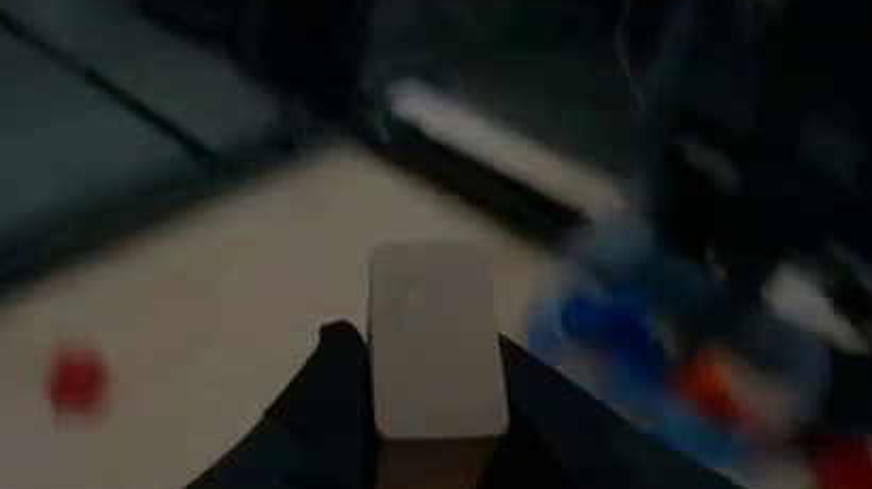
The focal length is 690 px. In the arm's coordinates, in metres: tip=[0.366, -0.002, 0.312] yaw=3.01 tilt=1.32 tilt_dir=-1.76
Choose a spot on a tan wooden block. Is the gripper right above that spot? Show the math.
Tan wooden block: at (437, 349)
Where the gripper would land: below the picture
Error right in the picture: about -0.005 m
Error up in the picture: about -0.020 m (as if seen from straight overhead; perspective puts the point's pixel above the landing spot)
Picture right, in the arm's axes = (cos(yaw), sin(yaw)) = (cos(3.01), sin(3.01)) = (-0.991, 0.131)
Picture up, in the arm's axes = (-sin(yaw), cos(yaw)) = (-0.131, -0.991)
Move = error right * picture right + error up * picture up = -0.005 * (-0.991, 0.131) + (-0.020) * (-0.131, -0.991) = (0.008, 0.019) m
New position = tip + move = (0.366, -0.002) + (0.008, 0.019) = (0.374, 0.017) m
Distance to move = sqrt(0.008^2 + 0.019^2) = 0.021 m
Lined up (within 0.02 m)? 0.021 >= 0.02, so no
